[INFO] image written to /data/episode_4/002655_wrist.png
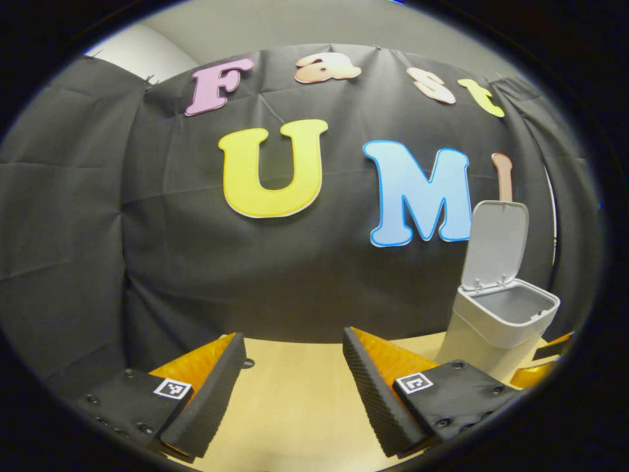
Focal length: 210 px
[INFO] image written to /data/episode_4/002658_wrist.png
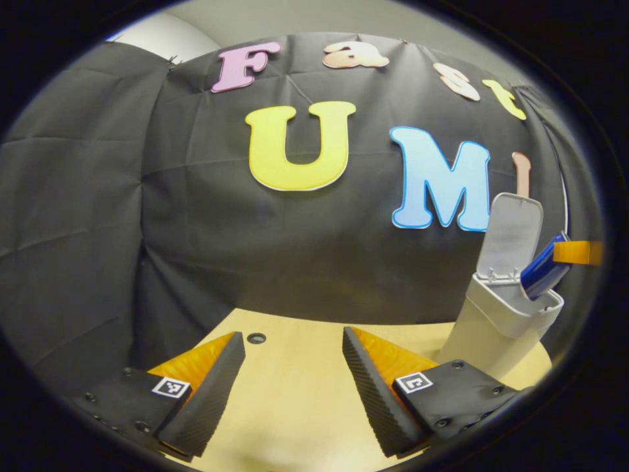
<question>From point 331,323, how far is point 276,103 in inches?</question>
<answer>35.5 in.</answer>
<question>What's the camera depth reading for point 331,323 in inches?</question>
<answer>27.2 in.</answer>
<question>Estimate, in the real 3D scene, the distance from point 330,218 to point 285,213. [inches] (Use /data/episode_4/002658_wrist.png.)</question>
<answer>5.3 in.</answer>
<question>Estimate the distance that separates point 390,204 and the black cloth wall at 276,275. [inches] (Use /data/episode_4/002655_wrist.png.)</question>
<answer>16.4 in.</answer>
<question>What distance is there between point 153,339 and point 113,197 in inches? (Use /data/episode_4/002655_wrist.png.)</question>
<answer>30.0 in.</answer>
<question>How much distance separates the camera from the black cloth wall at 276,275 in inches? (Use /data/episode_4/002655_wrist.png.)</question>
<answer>24.1 in.</answer>
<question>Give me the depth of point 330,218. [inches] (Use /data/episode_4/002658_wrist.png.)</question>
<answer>24.2 in.</answer>
